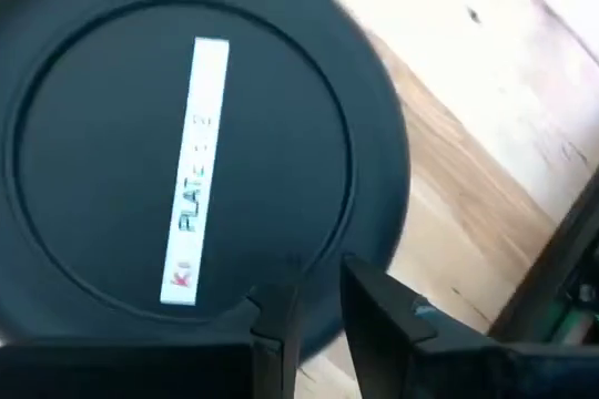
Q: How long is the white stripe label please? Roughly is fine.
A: Approximately 4 in.
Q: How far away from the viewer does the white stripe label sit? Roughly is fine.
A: Approximately 5 in.
